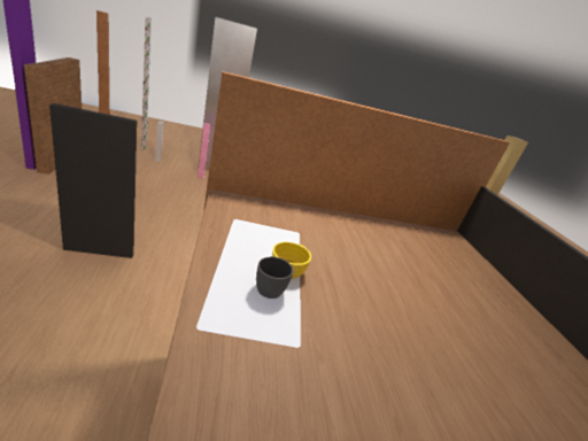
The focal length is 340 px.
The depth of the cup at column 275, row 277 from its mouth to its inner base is 6.7 cm.
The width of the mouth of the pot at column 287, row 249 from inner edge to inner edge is 9.5 cm.
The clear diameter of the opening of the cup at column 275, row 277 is 7.8 cm.
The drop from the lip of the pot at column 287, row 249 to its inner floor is 5.1 cm.
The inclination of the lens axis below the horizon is 27°.
